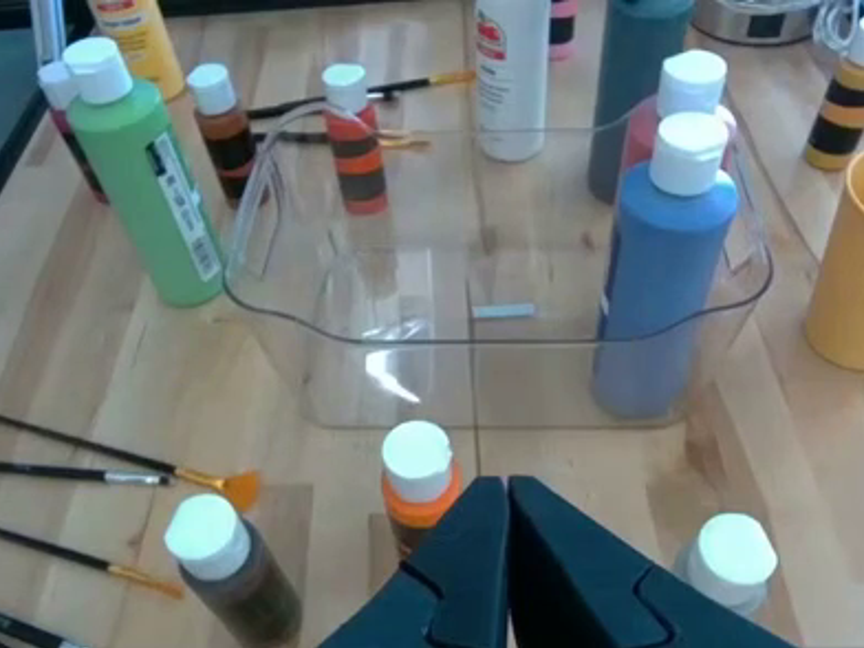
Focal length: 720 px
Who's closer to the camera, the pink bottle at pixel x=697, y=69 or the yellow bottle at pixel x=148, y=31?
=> The pink bottle.
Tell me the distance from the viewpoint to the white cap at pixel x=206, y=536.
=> About 26 cm.
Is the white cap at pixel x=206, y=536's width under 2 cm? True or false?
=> False.
